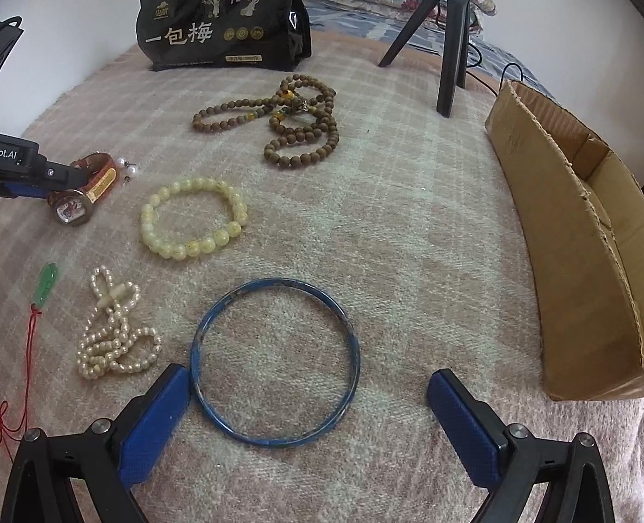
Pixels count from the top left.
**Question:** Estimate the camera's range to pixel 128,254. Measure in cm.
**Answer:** around 12.8 centimetres

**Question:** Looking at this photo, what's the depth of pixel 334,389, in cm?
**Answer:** around 10.3 centimetres

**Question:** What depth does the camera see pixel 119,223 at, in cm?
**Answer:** around 13.9 centimetres

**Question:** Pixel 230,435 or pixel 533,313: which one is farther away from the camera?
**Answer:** pixel 533,313

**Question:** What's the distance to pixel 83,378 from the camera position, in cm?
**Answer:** around 9.2 centimetres

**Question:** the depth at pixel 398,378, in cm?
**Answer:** around 10.6 centimetres

